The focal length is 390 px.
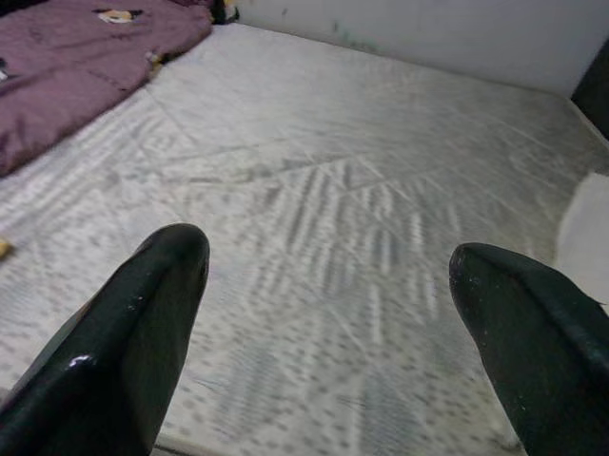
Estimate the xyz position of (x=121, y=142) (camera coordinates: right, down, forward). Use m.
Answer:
(-0.345, -0.159, 0.720)

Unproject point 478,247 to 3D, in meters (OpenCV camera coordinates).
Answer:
(0.040, 0.005, 0.090)

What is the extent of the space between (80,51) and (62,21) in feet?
0.69

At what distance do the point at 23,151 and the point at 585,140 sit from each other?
1.32 m

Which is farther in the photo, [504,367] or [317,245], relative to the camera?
[317,245]

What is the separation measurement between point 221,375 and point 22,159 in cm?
49.9

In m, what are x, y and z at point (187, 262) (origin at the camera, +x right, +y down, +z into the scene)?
(-0.026, 0.008, 0.086)

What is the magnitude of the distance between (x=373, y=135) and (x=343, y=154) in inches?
5.02

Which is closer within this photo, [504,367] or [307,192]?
[504,367]

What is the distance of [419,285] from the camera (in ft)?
1.86

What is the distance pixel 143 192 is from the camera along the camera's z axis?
0.62 meters

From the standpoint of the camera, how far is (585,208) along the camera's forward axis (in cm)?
68.2

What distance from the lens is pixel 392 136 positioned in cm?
90.5

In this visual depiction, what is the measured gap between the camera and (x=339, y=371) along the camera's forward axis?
44.6 cm

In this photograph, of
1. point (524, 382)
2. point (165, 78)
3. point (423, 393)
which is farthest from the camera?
point (165, 78)

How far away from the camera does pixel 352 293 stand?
0.54 meters

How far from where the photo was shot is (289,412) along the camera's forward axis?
40.3cm

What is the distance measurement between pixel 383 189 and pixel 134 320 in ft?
2.30

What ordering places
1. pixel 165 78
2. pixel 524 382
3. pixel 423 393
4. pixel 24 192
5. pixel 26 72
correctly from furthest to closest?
1. pixel 165 78
2. pixel 26 72
3. pixel 24 192
4. pixel 423 393
5. pixel 524 382

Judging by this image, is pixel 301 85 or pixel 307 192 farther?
pixel 301 85

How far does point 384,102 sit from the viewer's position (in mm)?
1051

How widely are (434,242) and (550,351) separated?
0.61m

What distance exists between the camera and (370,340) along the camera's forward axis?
484mm
